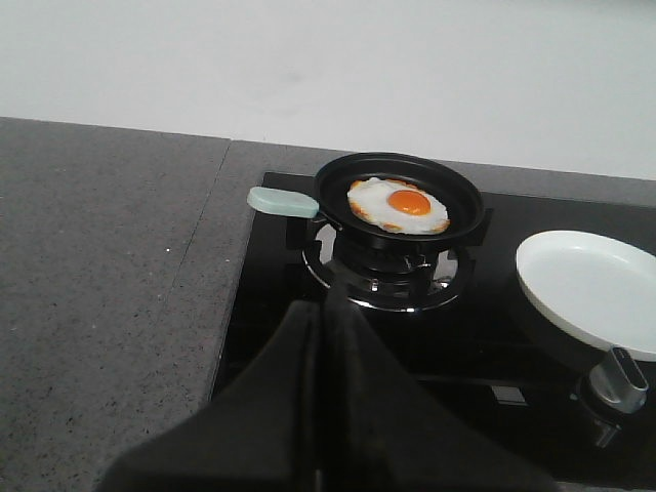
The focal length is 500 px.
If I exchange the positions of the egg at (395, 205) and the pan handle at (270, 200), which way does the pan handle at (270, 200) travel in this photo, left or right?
right
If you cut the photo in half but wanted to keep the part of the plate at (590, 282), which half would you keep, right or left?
right
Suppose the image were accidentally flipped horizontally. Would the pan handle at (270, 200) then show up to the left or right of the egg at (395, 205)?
right
